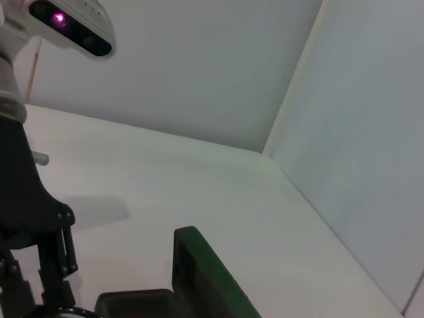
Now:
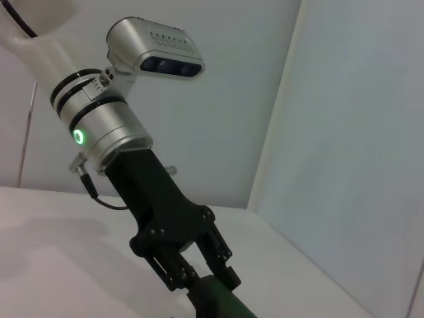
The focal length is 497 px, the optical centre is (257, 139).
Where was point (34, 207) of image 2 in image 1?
[39, 128]
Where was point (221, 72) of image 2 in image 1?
[250, 5]
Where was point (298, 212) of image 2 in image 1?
[314, 165]
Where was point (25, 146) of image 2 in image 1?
[35, 63]
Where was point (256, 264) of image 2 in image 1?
[263, 214]
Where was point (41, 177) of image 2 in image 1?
[51, 97]
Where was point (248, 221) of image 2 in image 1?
[261, 167]
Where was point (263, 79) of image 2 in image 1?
[294, 18]
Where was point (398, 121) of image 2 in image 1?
out of view
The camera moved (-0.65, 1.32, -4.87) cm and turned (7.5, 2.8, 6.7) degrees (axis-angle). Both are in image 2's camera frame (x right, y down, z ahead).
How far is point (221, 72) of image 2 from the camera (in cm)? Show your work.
Same point in image 1: (250, 5)
Lens distortion: small
With the camera's turn undone = (250, 5) rotated by (-7.5, -2.8, -6.7) degrees = (215, 75)
Disparity in x = 215 - 221 = -6 px, too small to triangulate
Estimated depth ≈ 83.0 cm
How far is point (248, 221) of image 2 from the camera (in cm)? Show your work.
Same point in image 1: (261, 167)
Lens distortion: small
With the camera's turn undone = (261, 167) rotated by (-7.5, -2.8, -6.7) degrees = (244, 234)
Disparity in y = 234 - 221 = 13 px
Pixels from centre = 234 - 139 = 95 px
Depth = (focal length * move down - pixels from centre * move ahead) / disparity = (497 * 1.32 - 95 * (-4.87)) / 13 = (656.04 - (-462.65)) / 13 = 1118.69 / 13 = 86.1 cm
